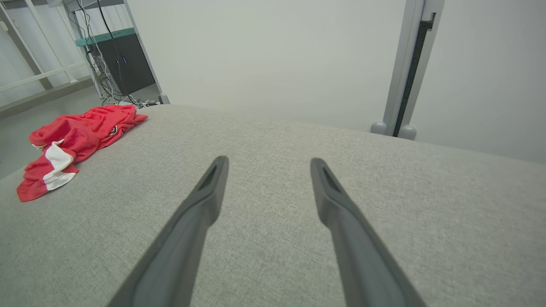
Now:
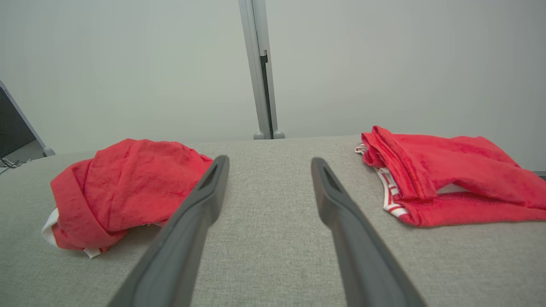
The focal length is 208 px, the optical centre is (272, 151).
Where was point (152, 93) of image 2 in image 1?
[268, 55]
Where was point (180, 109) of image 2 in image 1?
[292, 77]
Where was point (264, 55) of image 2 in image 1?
[429, 20]
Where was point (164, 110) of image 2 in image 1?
[275, 75]
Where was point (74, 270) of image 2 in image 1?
hidden
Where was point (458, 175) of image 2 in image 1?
out of view
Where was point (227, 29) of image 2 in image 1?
out of view
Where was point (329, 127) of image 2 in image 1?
[491, 138]
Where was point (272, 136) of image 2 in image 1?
[396, 131]
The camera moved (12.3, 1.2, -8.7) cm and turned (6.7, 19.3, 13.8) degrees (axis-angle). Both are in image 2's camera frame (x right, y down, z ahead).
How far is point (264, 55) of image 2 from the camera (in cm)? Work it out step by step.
Match in image 1: (429, 20)
Lens distortion: too large to triangulate
Depth: about 60.7 cm
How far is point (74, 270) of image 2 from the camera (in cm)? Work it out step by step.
Match in image 1: hidden, so can't triangulate
Depth: about 21.0 cm
